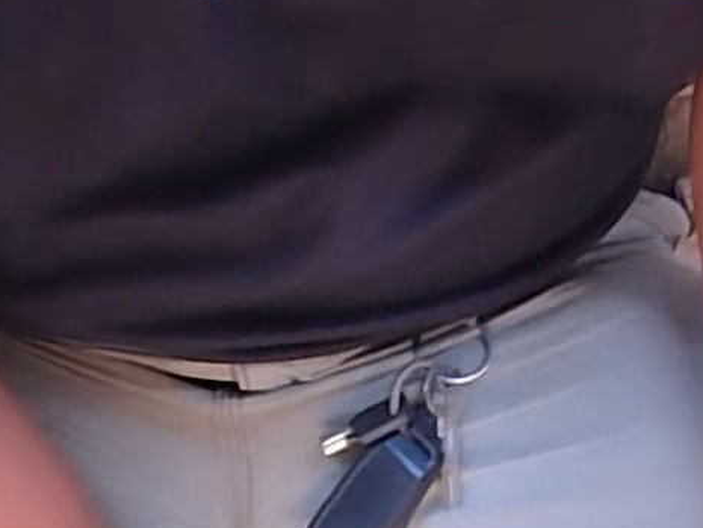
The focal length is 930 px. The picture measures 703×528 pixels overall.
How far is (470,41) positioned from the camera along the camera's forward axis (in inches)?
10.45

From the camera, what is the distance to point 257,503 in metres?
0.39

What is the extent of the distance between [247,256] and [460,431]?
0.11 metres

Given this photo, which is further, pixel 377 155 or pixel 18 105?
pixel 377 155

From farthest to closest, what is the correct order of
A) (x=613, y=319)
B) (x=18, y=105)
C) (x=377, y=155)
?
(x=613, y=319)
(x=377, y=155)
(x=18, y=105)

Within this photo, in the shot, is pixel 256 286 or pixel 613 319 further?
pixel 613 319

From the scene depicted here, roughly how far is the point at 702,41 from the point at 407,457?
0.581ft

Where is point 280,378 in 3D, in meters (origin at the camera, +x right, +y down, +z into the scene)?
(-0.028, 0.044, 0.361)

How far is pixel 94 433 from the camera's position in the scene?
0.39 metres

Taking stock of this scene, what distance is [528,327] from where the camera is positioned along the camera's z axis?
1.247 feet

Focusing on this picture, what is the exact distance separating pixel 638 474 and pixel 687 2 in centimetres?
16.6

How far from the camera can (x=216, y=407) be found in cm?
36.2

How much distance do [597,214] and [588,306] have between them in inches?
1.50

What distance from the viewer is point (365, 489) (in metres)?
0.36

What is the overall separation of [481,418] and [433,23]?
0.17 metres

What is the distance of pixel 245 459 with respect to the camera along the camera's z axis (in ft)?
1.24

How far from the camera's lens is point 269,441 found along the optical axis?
14.75 inches

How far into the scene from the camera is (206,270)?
318 mm

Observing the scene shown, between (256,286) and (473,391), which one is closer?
(256,286)

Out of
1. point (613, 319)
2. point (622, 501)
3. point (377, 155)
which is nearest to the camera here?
point (377, 155)

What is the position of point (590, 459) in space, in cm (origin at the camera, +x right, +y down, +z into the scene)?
(8.6, 7.1, 35.2)

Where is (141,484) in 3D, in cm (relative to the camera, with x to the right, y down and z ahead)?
(-8.9, 9.3, 39.3)

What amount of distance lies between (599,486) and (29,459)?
19.9 cm
